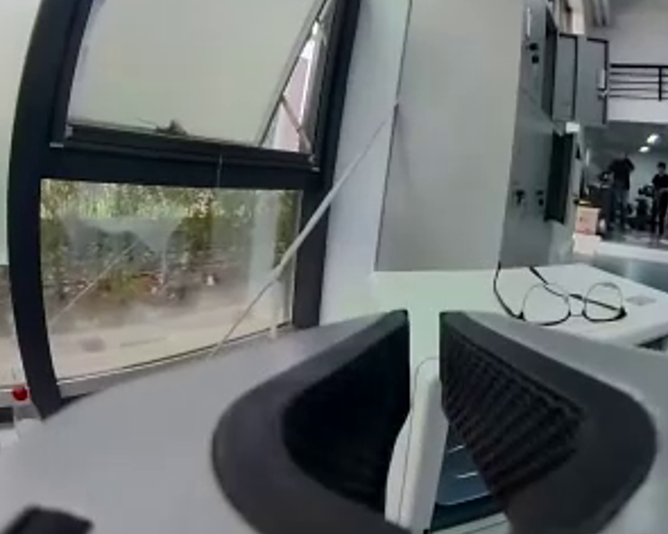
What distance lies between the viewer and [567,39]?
3.257 feet

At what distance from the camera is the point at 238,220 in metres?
1.231

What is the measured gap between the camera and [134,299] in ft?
3.540

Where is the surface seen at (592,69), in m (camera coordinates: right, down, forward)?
(1.080, -0.777, 0.996)

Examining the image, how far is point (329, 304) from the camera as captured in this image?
1.391 meters

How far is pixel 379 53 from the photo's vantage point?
3.371 feet

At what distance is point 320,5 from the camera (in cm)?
109.1

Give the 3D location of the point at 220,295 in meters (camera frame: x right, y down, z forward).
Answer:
(-0.410, 0.112, 1.311)

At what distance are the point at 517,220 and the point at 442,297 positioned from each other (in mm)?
699

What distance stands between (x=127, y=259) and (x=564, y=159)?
164.9 centimetres

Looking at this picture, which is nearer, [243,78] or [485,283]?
[485,283]

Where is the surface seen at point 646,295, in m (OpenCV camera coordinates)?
(0.432, 0.077, 0.380)

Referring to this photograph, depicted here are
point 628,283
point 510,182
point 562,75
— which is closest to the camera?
point 628,283

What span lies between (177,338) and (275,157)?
2.362ft

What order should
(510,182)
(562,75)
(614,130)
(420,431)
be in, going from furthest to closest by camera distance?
(614,130) → (562,75) → (510,182) → (420,431)

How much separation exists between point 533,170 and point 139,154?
3.922 ft

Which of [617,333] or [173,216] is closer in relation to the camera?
[617,333]

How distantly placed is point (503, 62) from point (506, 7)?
0.583ft

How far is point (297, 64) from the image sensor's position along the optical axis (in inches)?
48.66

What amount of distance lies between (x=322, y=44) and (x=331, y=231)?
2.391ft

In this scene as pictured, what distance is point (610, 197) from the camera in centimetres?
424.1

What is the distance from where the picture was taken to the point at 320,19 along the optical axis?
112.4cm

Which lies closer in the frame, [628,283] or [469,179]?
[628,283]
